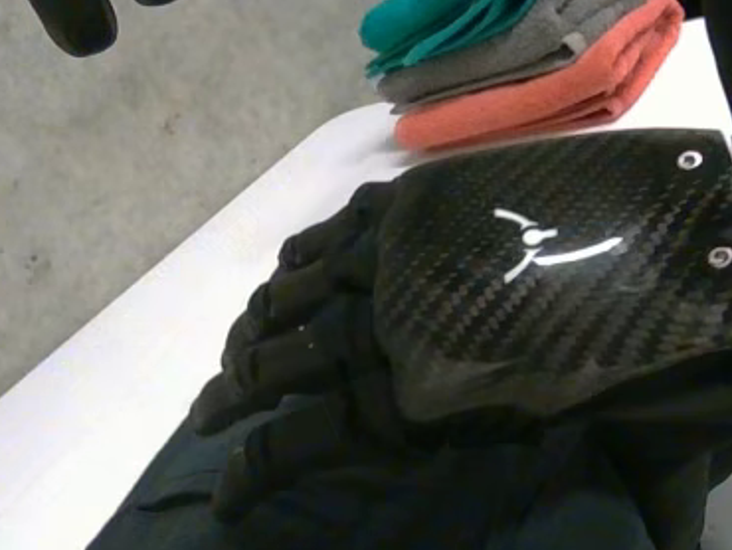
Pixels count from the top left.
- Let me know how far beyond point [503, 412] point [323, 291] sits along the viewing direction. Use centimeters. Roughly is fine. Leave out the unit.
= 6
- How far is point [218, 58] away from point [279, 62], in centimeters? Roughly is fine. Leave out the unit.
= 10
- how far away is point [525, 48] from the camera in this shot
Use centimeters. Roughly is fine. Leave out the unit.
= 58
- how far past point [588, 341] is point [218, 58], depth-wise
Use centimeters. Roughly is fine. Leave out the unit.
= 70
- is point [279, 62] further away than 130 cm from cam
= no
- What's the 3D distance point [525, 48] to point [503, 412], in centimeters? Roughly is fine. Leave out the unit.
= 46
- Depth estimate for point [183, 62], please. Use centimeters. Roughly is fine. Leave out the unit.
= 83
